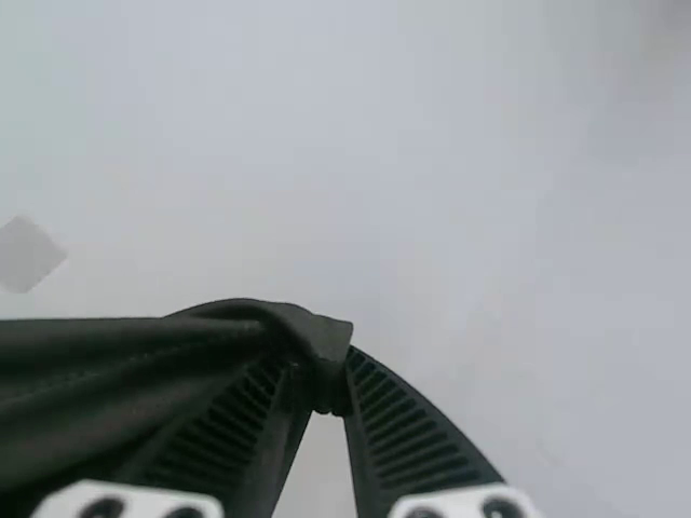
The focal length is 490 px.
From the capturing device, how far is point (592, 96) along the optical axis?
0.582m

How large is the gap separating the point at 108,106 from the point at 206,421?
51.2 centimetres

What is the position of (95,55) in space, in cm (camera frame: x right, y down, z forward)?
(-26.5, -20.8, 49.7)

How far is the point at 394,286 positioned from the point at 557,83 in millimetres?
307

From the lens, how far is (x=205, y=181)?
0.544 metres

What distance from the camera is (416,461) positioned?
0.088 meters

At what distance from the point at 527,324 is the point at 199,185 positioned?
0.406m

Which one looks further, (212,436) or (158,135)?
(158,135)

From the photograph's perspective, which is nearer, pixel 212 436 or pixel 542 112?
pixel 212 436

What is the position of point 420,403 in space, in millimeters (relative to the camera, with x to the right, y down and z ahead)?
(14, 30, 103)

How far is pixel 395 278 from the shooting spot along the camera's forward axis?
588mm

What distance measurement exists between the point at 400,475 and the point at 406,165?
1.686 ft

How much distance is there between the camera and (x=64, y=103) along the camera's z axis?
49.4 cm

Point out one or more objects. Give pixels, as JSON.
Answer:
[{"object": "shirt", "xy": [130, 356]}]

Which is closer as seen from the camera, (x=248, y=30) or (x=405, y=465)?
(x=405, y=465)

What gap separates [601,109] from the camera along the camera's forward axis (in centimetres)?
58.7

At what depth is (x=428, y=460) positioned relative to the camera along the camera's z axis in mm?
89

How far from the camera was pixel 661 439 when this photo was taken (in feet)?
1.518
